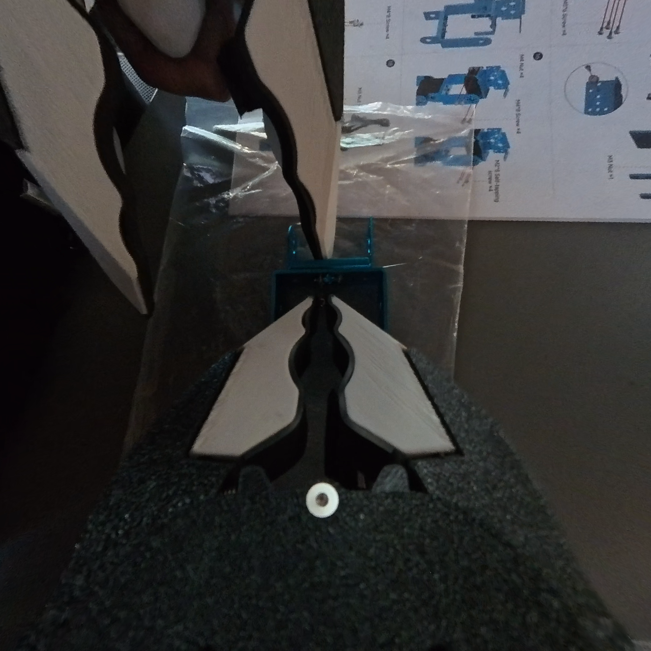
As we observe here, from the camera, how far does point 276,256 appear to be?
16.2 cm

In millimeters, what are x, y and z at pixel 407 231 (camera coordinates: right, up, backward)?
(48, 55, -158)

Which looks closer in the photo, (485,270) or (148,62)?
(148,62)

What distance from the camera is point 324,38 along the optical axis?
0.092 meters

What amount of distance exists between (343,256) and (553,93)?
155 mm

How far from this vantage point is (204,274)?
165 mm

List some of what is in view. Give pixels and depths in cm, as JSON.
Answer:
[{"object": "white instruction sheet", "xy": [528, 105], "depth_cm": 16.0}, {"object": "brown table", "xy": [546, 352], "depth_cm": 14.4}]

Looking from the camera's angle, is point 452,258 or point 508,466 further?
point 452,258

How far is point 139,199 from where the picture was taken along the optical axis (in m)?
0.174

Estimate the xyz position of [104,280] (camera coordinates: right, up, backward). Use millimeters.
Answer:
(-137, 28, -169)

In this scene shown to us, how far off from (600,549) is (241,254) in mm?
238

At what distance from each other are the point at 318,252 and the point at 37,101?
3.89 inches

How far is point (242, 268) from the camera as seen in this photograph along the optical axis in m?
0.163

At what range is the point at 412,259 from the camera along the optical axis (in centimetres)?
15.6

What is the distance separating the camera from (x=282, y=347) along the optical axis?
3.81 inches

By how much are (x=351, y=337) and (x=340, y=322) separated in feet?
0.036

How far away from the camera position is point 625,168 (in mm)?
151
